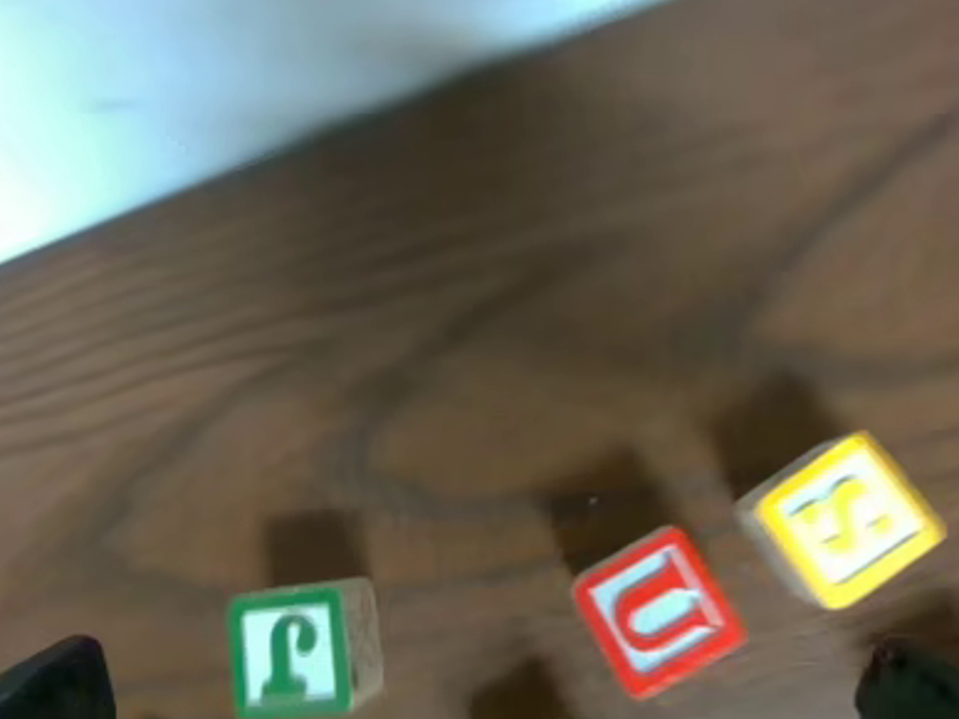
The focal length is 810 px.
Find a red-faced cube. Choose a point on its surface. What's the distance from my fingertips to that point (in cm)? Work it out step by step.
Where the fingertips would meet: pixel (470, 685), depth ≈ 9.5 cm
Red-faced cube: pixel (666, 626), depth ≈ 18.5 cm
Forward = object depth - fingertip depth = 18.5 - 9.5 = 9.0 cm
Right of the fingertips ≈ 4.4 cm
Down from the fingertips ≈ 1.8 cm
Distance = sqrt(forward^2 + right^2 + down^2) = sqrt(9.0^2 + 4.4^2 + 1.8^2) = 10.2 cm
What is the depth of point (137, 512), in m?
0.241
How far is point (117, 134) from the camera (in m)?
0.223
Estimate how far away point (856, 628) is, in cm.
20.7
